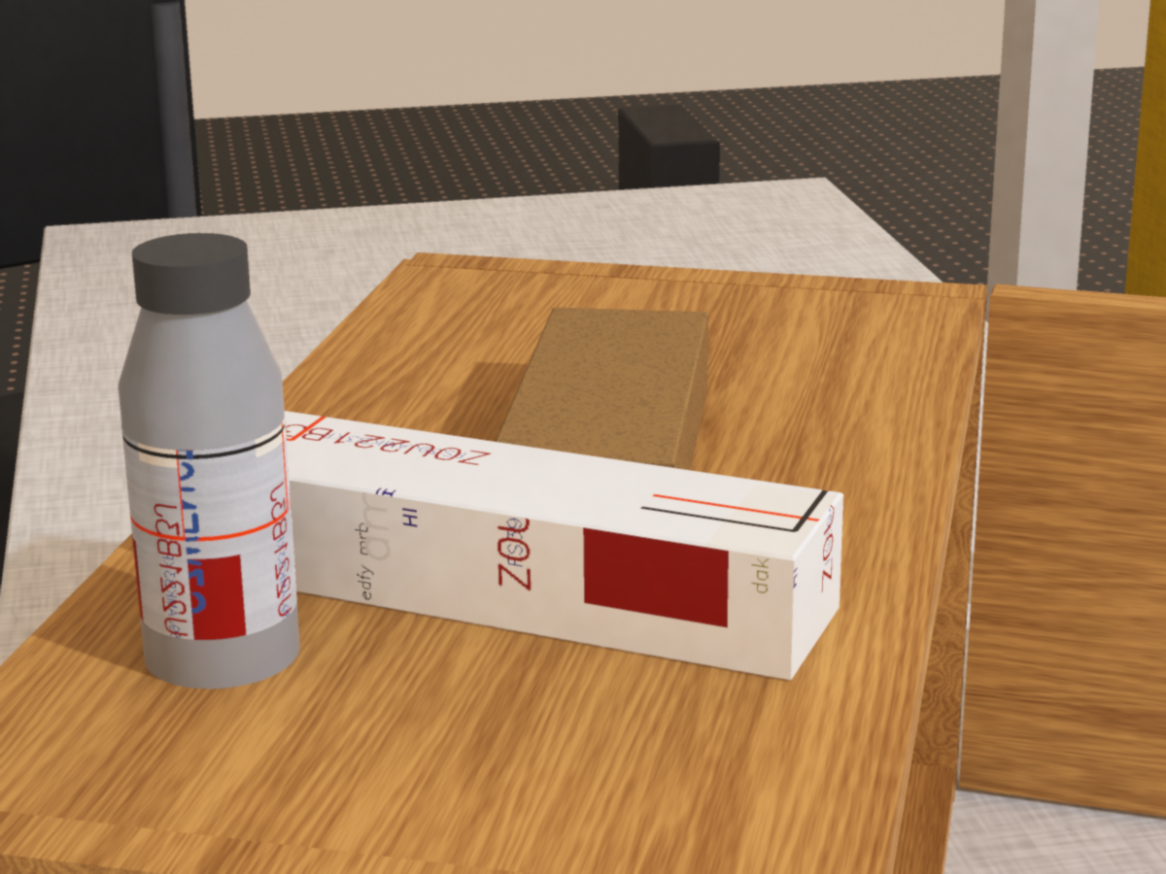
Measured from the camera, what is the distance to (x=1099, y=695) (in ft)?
3.150

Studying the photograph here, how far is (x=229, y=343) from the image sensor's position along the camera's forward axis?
0.571 meters

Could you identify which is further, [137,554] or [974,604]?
[974,604]

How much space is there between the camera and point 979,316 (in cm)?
88.1

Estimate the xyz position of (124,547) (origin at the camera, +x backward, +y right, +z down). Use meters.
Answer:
(-0.685, -0.143, 0.035)

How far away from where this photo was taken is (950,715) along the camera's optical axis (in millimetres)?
975

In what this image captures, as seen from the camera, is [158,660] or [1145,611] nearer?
[158,660]

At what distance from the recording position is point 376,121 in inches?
197.11

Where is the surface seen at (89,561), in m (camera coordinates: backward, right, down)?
(-1.237, -0.279, 0.071)

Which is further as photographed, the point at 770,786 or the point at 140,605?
the point at 140,605

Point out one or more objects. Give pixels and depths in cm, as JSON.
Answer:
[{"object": "box", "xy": [565, 544], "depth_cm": 61.1}]

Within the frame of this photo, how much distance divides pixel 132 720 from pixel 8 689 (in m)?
0.042

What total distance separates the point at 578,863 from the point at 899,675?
127 mm

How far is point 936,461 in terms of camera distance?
0.742 meters

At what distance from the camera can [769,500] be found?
0.620 meters

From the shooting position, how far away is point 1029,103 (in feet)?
7.501

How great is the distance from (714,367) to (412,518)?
230 millimetres

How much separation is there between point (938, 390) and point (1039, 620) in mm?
193
